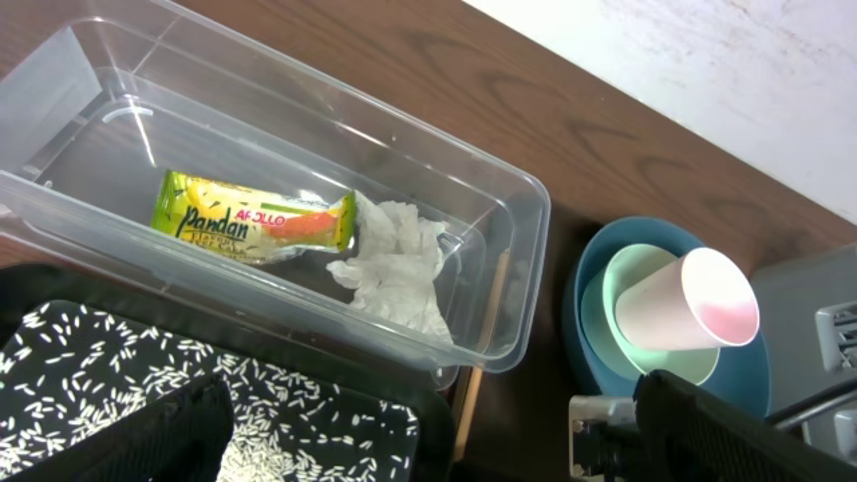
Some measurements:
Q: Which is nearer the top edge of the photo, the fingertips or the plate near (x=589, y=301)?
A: The plate near (x=589, y=301).
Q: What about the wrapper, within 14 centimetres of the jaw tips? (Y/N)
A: N.
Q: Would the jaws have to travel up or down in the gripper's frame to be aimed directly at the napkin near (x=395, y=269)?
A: Down.
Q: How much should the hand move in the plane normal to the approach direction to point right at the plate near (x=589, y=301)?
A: Right by 12.7 centimetres, then down by 12.4 centimetres.
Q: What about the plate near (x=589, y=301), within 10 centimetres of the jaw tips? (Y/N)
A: N.
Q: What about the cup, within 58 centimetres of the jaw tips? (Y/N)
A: Y.
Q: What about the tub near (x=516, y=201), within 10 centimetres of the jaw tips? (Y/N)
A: N.
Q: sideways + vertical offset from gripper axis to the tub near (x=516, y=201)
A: Right by 5.8 centimetres, then down by 3.5 centimetres.
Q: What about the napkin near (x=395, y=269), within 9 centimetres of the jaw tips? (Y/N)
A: N.
